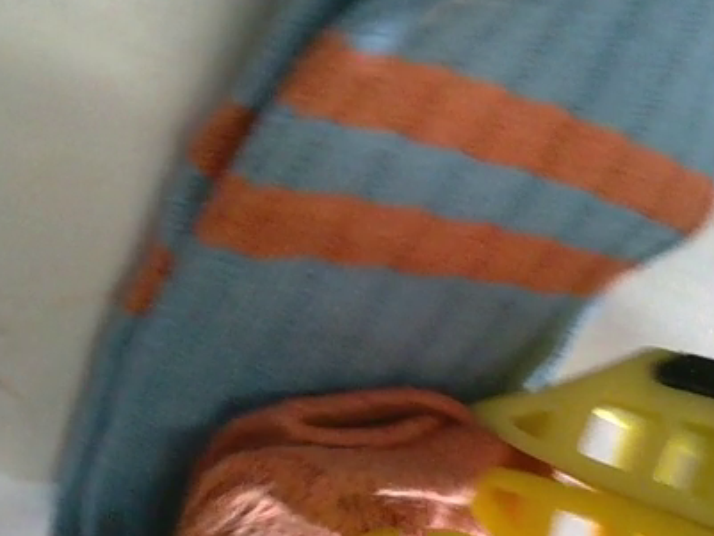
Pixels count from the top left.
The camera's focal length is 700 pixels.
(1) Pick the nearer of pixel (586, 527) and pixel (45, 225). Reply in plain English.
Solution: That would be pixel (45, 225).
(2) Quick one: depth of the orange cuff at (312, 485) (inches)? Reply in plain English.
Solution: The depth is 3.9 inches.
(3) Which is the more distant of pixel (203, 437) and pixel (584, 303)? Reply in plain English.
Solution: I'd go with pixel (584, 303).
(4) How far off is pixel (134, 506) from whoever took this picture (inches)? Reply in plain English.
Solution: Close to 4.0 inches.
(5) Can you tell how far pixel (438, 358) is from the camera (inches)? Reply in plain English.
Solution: Estimated at 4.6 inches.
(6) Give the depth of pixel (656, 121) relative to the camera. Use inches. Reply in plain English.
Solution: 4.3 inches or so.
